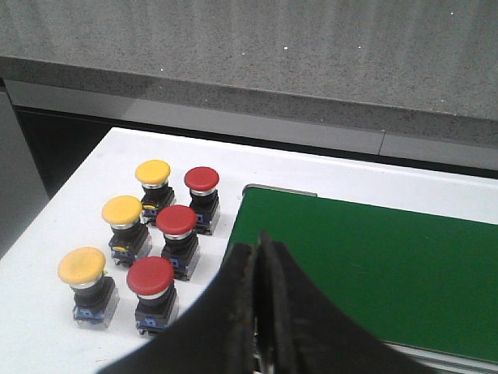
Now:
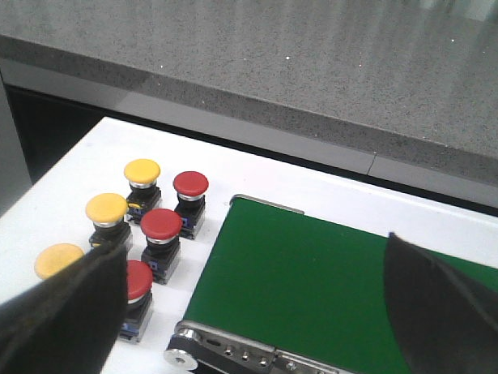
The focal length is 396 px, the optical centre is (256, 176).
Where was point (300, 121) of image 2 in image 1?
[305, 107]
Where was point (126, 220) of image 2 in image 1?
[143, 222]
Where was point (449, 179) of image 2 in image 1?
[462, 149]
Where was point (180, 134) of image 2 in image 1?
[187, 135]
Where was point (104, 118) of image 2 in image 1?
[112, 128]
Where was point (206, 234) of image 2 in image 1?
[222, 229]
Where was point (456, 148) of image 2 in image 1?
[465, 116]
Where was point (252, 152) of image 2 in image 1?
[258, 145]
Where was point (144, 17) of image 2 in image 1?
[141, 25]
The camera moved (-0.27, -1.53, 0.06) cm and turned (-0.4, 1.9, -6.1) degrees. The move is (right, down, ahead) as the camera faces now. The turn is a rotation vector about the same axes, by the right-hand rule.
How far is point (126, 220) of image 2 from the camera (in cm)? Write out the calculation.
Match in image 1: (143, 222)
Lens distortion: small
Without the rotation = (143, 222) rotated by (0.4, -1.9, 6.1) degrees = (125, 207)
Disparity in y = 207 - 220 = -13 px
Pixels from centre = 207 - 176 = 31 px
Depth = (focal length * move down - pixels from centre * move ahead) / disparity = (396 * (-1.53) - 31 * 0.06) / (-13) = (-605.88 - 1.86) / (-13) = -607.74 / (-13) = 46.7 cm
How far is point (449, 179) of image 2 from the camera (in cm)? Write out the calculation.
Match in image 1: (462, 149)
Lens distortion: small
Without the rotation = (462, 149) rotated by (0.4, -1.9, 6.1) degrees = (447, 168)
Disparity in y = 168 - 179 = -11 px
Pixels from centre = 168 - 176 = -8 px
Depth = (focal length * move down - pixels from centre * move ahead) / disparity = (396 * (-1.53) - (-8) * 0.06) / (-11) = (-605.88 - (-0.48)) / (-11) = -605.4 / (-11) = 55.0 cm
